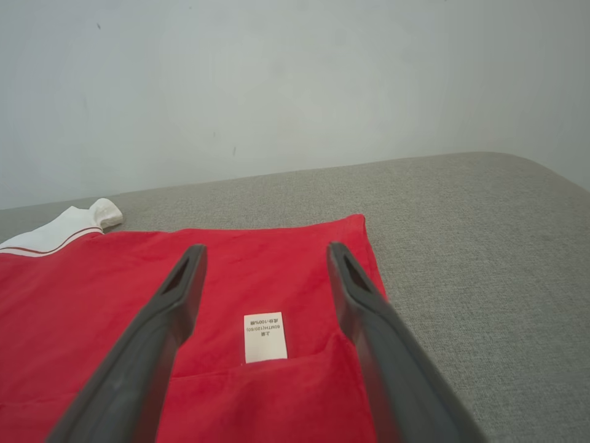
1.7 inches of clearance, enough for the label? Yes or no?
Yes

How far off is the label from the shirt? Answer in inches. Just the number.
6.4

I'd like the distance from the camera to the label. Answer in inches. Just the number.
7.7

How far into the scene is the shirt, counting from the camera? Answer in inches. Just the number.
10.2

